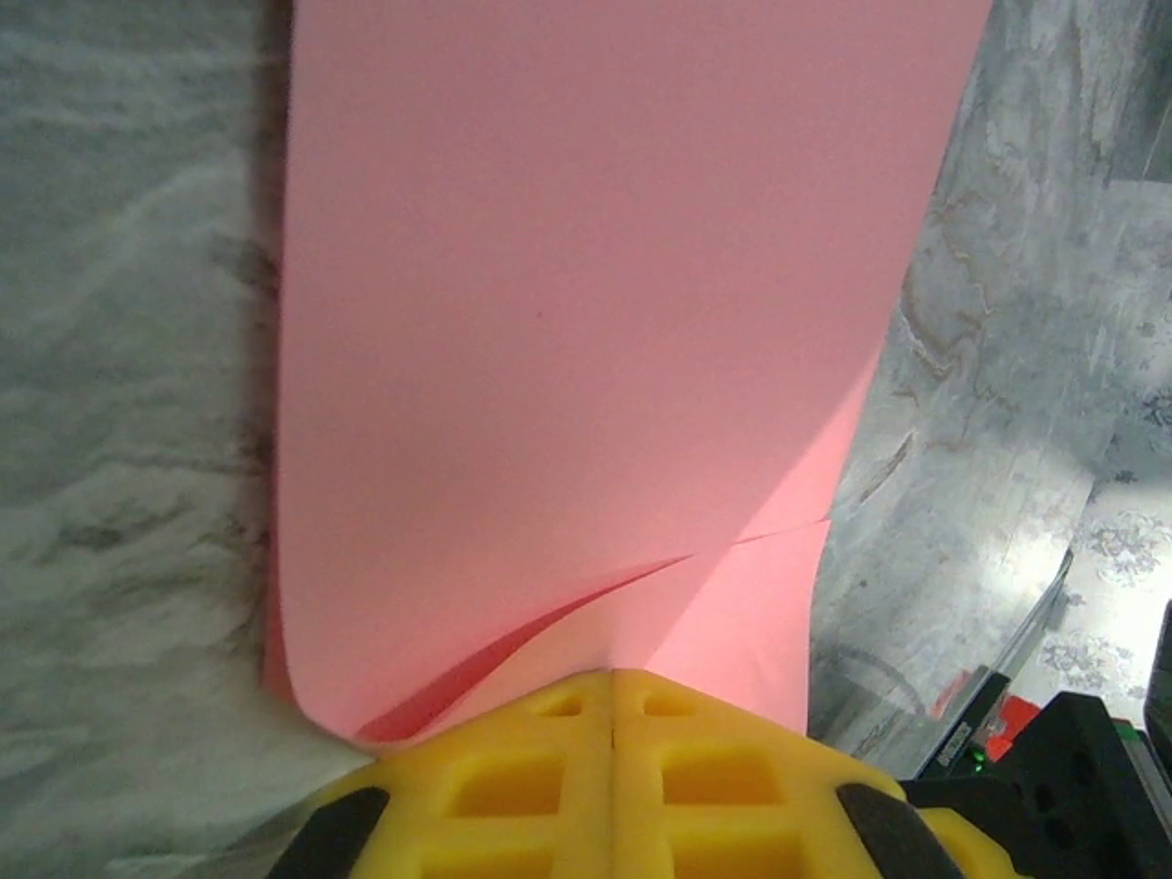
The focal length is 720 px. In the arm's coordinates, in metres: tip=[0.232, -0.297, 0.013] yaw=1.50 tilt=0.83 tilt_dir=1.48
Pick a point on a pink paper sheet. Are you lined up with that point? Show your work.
Pink paper sheet: at (599, 238)
Where the gripper would land if it went straight down: (596, 704)
Offset right in the picture ≈ 0.000 m
Offset up in the picture ≈ 0.060 m
Picture right, in the arm's axes = (cos(yaw), sin(yaw)) = (cos(1.50), sin(1.50)) = (0.071, 0.997)
Picture up, in the arm's axes = (-sin(yaw), cos(yaw)) = (-0.997, 0.071)
Move = offset right · picture right + offset up · picture up = 0.000 · (0.071, 0.997) + 0.060 · (-0.997, 0.071) = (-0.060, 0.004) m
Target = tip + move = (0.232, -0.297) + (-0.060, 0.004) = (0.172, -0.293) m
Distance to move = √((-0.060)² + 0.004²) = 0.060 m
Lined up (within 0.02 m)? 0.060 ≥ 0.02, so no
